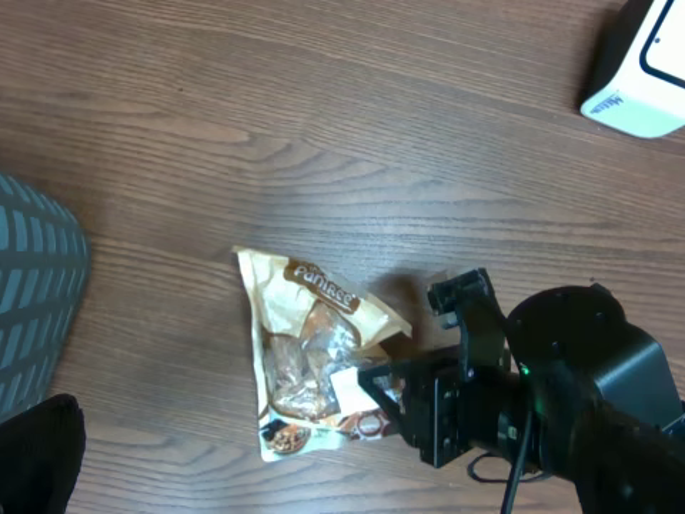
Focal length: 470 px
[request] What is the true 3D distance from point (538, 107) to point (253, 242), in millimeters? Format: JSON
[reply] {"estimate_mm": 308}
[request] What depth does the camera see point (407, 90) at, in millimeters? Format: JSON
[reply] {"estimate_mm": 445}
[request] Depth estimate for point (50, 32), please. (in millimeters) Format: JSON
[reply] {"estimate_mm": 400}
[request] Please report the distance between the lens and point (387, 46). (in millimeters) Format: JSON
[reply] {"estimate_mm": 443}
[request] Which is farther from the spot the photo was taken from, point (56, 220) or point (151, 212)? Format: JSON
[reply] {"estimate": "point (151, 212)"}
